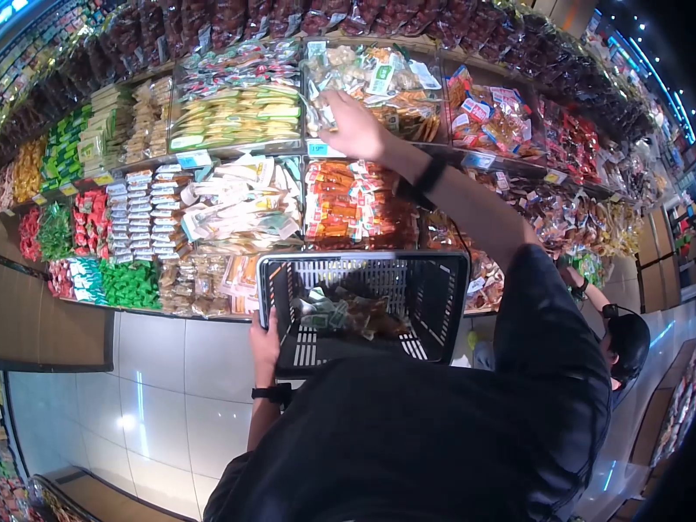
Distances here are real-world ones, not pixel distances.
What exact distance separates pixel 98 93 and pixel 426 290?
1.15 meters

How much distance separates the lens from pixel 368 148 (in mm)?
339

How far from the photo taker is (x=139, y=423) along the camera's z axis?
9.897 feet

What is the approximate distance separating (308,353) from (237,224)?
39.6cm

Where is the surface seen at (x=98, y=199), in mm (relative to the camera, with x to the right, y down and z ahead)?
(-826, -213, 588)

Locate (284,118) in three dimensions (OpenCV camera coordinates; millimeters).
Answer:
(-120, -286, 470)

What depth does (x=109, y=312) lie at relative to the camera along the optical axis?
1.23 metres

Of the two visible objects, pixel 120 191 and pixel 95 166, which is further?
pixel 120 191

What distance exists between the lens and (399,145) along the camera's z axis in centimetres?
33.7

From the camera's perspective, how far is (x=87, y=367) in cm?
107.1

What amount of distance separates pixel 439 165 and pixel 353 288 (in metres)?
0.46

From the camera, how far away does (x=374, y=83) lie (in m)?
0.44

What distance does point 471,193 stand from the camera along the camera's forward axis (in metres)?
0.33

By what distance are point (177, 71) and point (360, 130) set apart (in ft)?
1.56

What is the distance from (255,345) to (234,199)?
1.154 feet

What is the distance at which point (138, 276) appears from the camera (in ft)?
2.42

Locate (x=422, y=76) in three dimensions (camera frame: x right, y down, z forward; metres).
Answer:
(0.169, -0.382, 0.447)

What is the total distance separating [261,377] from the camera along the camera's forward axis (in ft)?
1.68

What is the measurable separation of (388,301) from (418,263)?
157mm
